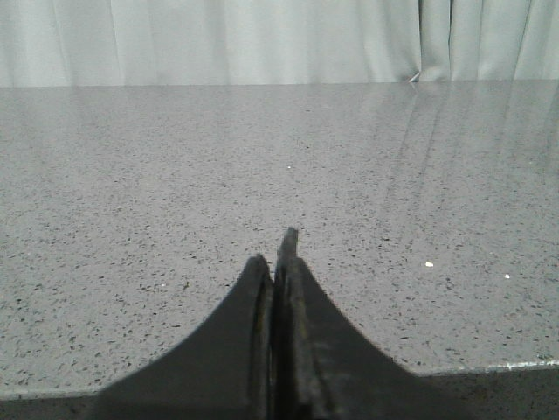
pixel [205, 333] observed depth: 77 millimetres
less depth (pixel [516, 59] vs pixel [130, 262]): pixel [130, 262]
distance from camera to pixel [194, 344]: 72 millimetres
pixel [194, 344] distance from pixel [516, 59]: 875 millimetres
